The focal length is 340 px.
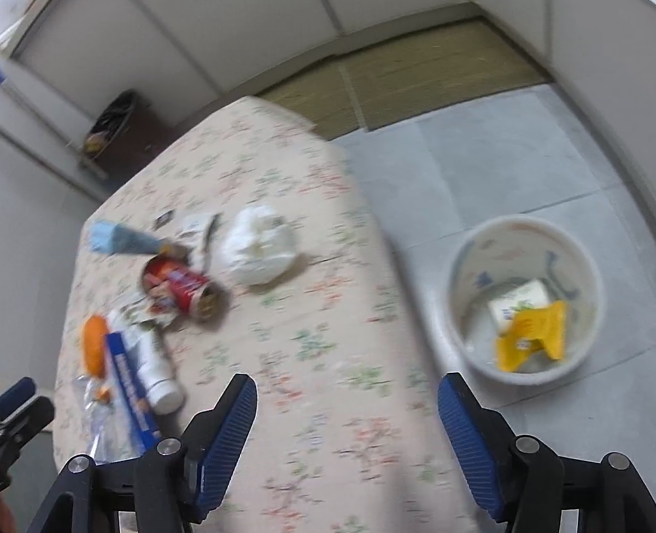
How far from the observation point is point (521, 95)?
59.6cm

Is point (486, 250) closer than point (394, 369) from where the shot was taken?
No

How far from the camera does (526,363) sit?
0.371 meters

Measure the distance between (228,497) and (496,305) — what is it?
409 mm

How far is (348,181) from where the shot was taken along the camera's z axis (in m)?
0.364

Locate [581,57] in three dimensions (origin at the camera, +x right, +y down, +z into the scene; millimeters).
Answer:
(434, -385, 380)

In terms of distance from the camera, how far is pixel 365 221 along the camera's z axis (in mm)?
341

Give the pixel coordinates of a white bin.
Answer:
[461,302]

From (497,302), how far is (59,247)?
37.67 inches

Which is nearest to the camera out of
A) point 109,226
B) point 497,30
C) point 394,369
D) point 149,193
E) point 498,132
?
point 394,369

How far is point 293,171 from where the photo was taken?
1.253ft

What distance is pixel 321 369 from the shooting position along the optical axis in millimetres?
276

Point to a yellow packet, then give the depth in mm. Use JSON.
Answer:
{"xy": [532, 335], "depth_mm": 346}

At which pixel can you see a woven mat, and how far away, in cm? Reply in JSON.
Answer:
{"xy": [401, 67], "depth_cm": 76.7}

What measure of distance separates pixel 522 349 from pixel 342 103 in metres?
0.704

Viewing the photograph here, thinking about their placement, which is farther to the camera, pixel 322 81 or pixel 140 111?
pixel 322 81

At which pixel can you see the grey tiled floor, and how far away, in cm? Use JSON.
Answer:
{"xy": [483, 165], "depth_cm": 57.1}

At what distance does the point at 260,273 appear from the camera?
12.13 inches

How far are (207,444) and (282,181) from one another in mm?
341

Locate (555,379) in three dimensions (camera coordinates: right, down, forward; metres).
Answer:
(0.332, 0.160, 0.390)

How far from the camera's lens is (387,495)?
212mm

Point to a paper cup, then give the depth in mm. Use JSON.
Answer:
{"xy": [516, 302], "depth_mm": 408}
